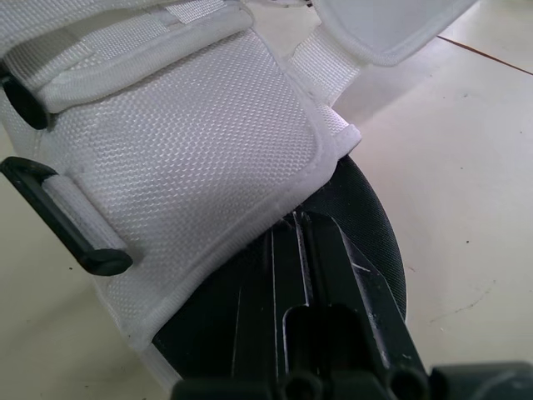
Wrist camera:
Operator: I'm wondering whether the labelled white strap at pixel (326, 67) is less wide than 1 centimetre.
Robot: No.
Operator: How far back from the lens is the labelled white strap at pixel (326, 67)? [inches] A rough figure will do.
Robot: It's about 4 inches away.
